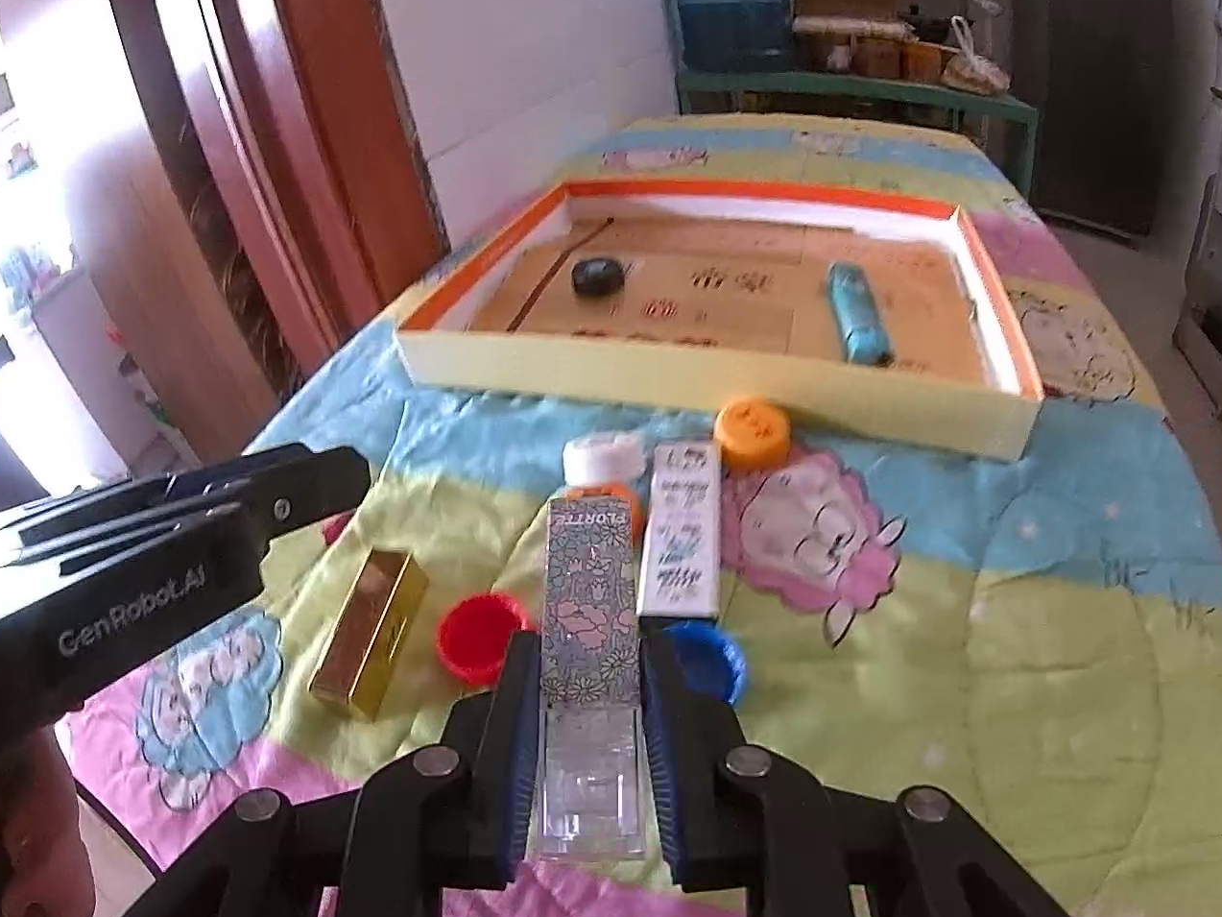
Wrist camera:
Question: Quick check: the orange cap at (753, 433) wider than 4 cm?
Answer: no

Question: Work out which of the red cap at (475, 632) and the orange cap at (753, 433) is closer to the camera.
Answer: Of the red cap at (475, 632) and the orange cap at (753, 433), nearest the camera position is the red cap.

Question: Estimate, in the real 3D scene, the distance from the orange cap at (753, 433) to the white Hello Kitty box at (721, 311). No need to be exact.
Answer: The orange cap at (753, 433) and the white Hello Kitty box at (721, 311) sit about 11 cm from each other.

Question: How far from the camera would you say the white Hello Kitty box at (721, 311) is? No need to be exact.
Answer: Measured from the camera, the white Hello Kitty box at (721, 311) is 30 cm away.

